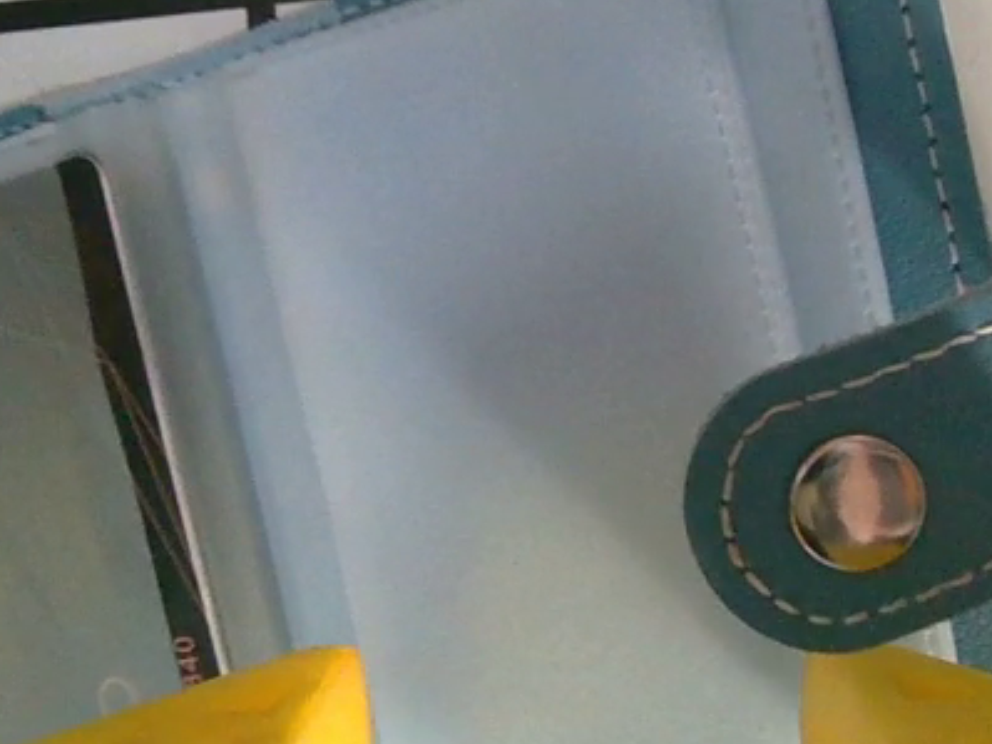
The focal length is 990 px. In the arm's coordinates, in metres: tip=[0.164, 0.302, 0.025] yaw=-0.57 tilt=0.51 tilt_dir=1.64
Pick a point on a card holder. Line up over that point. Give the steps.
Card holder: pixel (523, 250)
Spot straight below the gripper: (602, 669)
Error right in the picture ~ -0.007 m
Error up in the picture ~ 0.043 m
Picture right, in the arm's axes = (cos(yaw), sin(yaw)) = (cos(-0.57), sin(-0.57)) = (0.842, -0.540)
Picture up, in the arm's axes = (-sin(yaw), cos(yaw)) = (0.540, 0.842)
Move = error right * picture right + error up * picture up = -0.007 * (0.842, -0.540) + 0.043 * (0.540, 0.842) = (0.017, 0.040) m
Target = tip + move = (0.164, 0.302) + (0.017, 0.040) = (0.181, 0.342) m
Distance to move = sqrt(0.017**2 + 0.040**2) = 0.043 m
Already lined up (within 0.02 m)? 0.043 >= 0.02, so no
